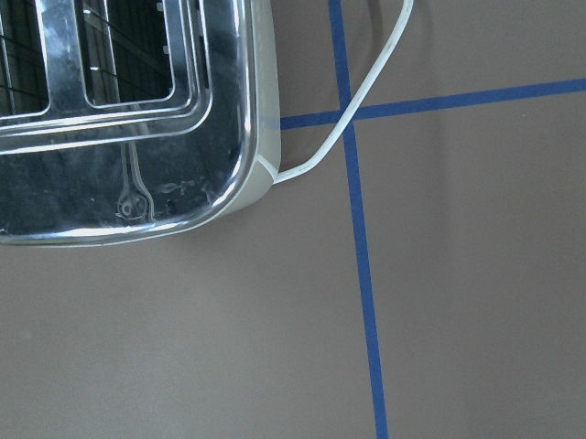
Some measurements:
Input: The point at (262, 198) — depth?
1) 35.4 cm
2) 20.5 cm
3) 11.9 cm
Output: 1)
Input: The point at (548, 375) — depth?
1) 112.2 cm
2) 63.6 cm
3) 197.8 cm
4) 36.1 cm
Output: 4)
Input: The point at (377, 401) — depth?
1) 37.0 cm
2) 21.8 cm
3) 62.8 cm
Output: 1)
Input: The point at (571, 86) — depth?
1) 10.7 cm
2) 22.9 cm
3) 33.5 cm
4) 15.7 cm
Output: 3)
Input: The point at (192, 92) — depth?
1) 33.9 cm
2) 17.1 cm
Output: 2)
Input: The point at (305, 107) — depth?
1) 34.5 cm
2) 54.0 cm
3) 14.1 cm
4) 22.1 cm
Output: 1)
